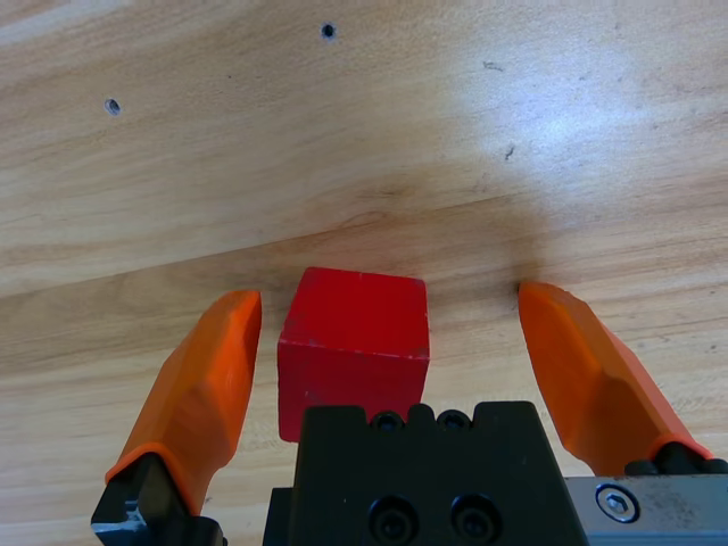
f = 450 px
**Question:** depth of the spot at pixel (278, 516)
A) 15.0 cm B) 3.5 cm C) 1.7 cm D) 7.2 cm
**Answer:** D)

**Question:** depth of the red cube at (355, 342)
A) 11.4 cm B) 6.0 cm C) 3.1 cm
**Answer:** A)

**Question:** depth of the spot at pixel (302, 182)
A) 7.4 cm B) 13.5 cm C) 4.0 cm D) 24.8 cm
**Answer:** B)

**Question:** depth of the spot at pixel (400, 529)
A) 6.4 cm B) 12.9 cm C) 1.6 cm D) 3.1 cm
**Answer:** A)

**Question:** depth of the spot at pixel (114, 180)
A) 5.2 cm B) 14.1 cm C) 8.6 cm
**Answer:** B)

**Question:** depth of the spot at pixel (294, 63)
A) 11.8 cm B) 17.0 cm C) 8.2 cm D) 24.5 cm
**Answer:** A)

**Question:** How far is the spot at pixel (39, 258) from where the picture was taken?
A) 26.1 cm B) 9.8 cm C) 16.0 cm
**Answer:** C)

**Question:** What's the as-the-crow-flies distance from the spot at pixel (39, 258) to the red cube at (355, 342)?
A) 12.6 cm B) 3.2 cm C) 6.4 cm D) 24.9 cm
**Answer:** A)

